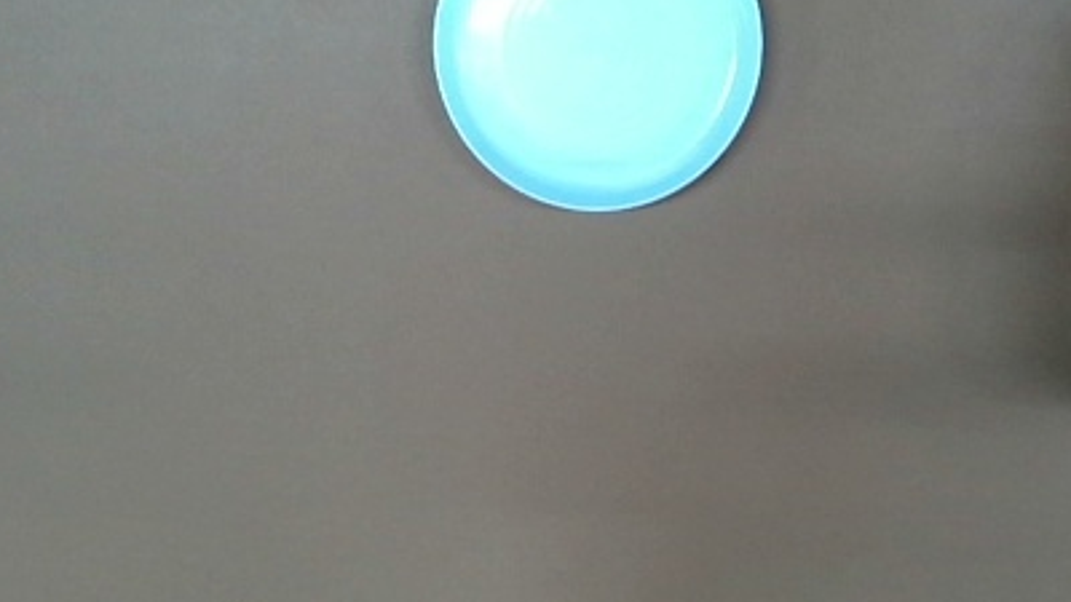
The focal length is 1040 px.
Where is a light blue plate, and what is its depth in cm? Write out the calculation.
Position in the image: (595, 36)
Edges: (435, 42), (761, 42)
Size in pixels = 761 - 435 = 326 px
Actual size ≈ 18.5 cm
Distance from the camera = focal length · actual size / size in pixels = 1040 · 18.5 / 326 = 59.0 cm
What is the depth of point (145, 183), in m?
0.625
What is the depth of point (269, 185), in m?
0.623
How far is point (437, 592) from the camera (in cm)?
67.4
